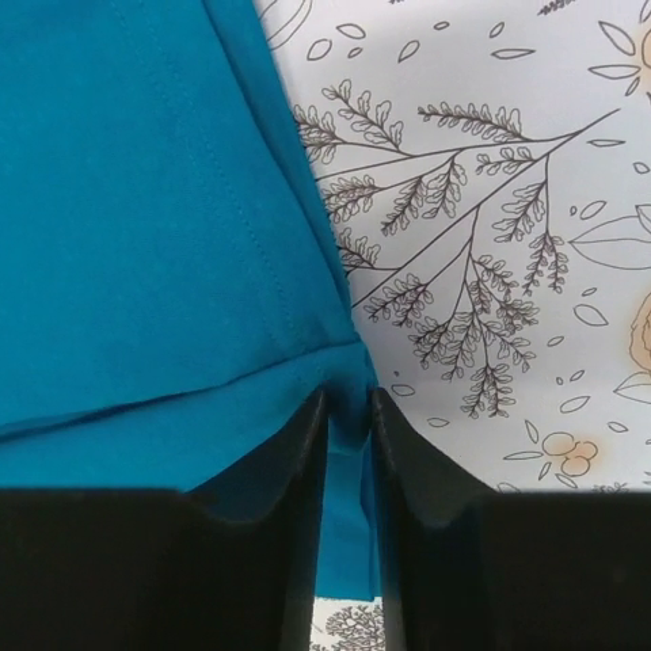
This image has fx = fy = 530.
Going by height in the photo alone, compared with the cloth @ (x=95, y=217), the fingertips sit lower.
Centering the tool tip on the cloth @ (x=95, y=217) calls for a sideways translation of 0.071 m to the left.
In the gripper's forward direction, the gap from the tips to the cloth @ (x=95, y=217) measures 0.038 m.
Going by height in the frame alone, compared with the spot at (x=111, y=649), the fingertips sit higher.
